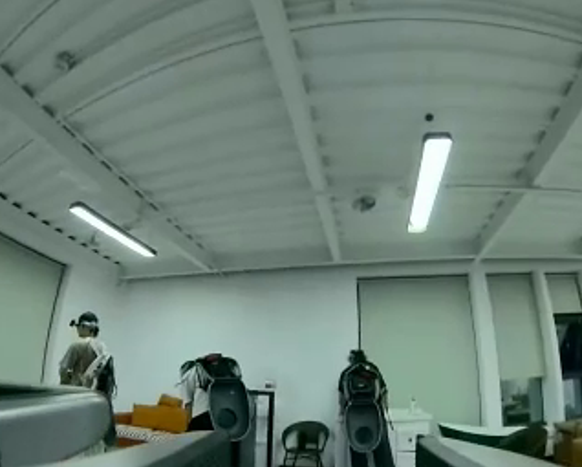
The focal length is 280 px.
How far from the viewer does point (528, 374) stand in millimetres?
2521

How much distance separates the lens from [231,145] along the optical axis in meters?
2.36

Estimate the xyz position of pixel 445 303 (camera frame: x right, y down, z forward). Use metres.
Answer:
(2.085, 0.869, 3.302)

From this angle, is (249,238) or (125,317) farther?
(125,317)

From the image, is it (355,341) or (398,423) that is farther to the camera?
(355,341)

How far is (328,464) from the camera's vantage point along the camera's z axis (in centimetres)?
241.1

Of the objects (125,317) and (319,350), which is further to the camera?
(125,317)

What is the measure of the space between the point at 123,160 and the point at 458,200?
327.7 centimetres

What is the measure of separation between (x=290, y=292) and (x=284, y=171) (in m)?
1.92

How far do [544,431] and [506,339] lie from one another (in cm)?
168.3

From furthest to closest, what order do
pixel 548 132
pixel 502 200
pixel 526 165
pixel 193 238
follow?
pixel 193 238 > pixel 502 200 > pixel 526 165 > pixel 548 132

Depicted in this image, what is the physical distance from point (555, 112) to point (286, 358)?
3818mm

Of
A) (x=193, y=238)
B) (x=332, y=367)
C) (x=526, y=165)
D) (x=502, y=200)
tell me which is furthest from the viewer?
(x=193, y=238)

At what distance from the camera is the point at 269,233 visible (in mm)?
3575

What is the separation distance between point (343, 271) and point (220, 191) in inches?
78.10

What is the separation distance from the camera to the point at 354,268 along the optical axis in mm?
3829

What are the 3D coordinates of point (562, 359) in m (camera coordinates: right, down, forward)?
(3.635, 1.479, 2.408)

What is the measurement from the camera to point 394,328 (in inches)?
131.44

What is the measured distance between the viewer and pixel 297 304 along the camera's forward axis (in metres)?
3.78

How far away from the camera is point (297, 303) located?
3.79 metres

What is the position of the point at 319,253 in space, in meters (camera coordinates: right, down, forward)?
(0.388, 0.270, 3.824)

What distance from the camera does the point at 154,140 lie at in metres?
2.31

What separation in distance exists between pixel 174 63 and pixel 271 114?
0.74 metres
